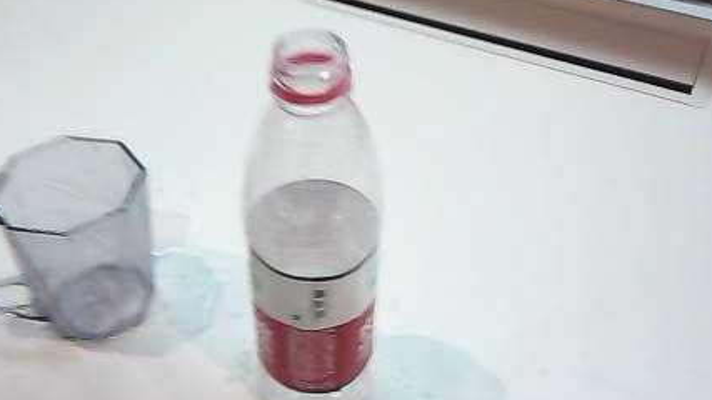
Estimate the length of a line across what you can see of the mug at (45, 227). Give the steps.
Actual span: about 10.1 cm
Opposite edges: (42, 144), (49, 321)
Span in the image = sqrt((49 - 42)^2 + (321 - 144)^2) = 177 px
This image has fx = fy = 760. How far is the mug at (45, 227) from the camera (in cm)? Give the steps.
Depth = focal length * actual span / span in the image = 760 * 10.1 / 177 = 43.4 cm
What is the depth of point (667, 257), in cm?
50.8
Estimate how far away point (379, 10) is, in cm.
75.8
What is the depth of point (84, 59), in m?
0.689
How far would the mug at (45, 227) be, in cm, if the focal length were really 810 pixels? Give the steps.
Depth = focal length * actual span / span in the image = 810 * 10.1 / 177 = 46.2 cm
